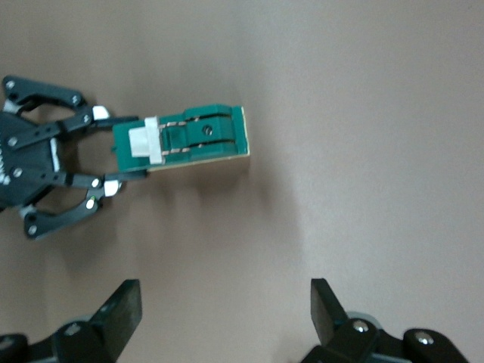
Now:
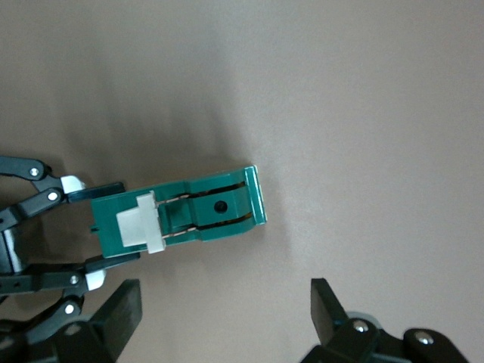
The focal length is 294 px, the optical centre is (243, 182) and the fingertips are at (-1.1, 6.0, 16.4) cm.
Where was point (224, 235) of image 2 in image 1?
[210, 155]
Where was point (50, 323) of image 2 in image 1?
[74, 213]
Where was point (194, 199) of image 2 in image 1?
[188, 123]
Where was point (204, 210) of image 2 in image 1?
[194, 132]
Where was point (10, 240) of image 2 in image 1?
[53, 146]
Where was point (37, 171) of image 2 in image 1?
[76, 99]
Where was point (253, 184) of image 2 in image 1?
[239, 120]
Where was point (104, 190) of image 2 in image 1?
[124, 119]
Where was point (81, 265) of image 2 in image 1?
[102, 175]
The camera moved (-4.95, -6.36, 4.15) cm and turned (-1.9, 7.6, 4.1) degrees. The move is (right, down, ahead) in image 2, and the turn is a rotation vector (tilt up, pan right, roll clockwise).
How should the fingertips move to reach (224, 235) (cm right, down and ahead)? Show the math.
Match in image 1: (210, 155)
Lens distortion: small
Without the rotation = (210, 155) rotated by (1.9, -7.6, -4.1) degrees = (167, 148)
Parallax in y = 148 - 235 = -87 px
Pixels from centre = 148 - 182 = -34 px
Depth = (focal length · move down - pixels from centre · move ahead) / parallax = (294 · (-6.36) - (-34) · 4.15) / (-87) = (-1869.84 - (-141.1)) / (-87) = -1728.74 / (-87) = 19.9 cm
Right of the camera = (x - centre x) · depth / focal length = (224 - 243) · 19.9 / 294 = -1.3 cm
Down from the camera = (y - centre y) · depth / focal length = (235 - 182) · 19.9 / 294 = 3.6 cm
Offset = (right, down, depth) - fingertips = (-1.3, 3.6, 19.9) - (-1.1, 6.0, 16.4) = (-0.2, -2.4, 3.5) cm
Between the fingers? no
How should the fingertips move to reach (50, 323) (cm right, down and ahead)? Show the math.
Match in image 1: (74, 213)
Lens distortion: small
Without the rotation = (74, 213) rotated by (1.9, -7.6, -4.1) degrees = (21, 220)
Parallax in y = 220 - 323 = -103 px
Pixels from centre = 220 - 182 = 38 px
Depth = (focal length · move down - pixels from centre · move ahead) / parallax = (294 · (-6.36) - 38 · 4.15) / (-103) = (-1869.84 - 157.7) / (-103) = -2027.54 / (-103) = 19.7 cm
Right of the camera ≈ -13.2 cm
Down from the camera ≈ 9.6 cm
Offset = (right, down, depth) - fingertips = (-13.2, 9.6, 19.7) - (-1.1, 6.0, 16.4) = (-12.1, 3.6, 3.3) cm
Between the fingers? no
